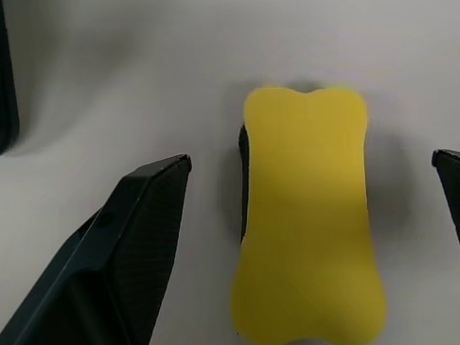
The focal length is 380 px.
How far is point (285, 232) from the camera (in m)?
0.094
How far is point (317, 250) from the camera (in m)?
0.093
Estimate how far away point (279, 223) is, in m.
0.095
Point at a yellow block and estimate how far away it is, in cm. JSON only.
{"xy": [308, 281], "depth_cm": 9.1}
